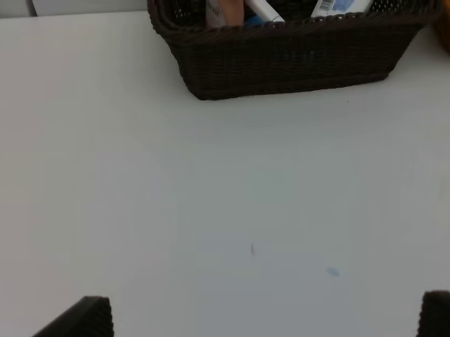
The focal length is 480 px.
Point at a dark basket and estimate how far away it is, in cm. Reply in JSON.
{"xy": [304, 53], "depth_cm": 46.2}
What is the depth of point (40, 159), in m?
0.45
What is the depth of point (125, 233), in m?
0.40
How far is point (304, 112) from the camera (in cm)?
49.5
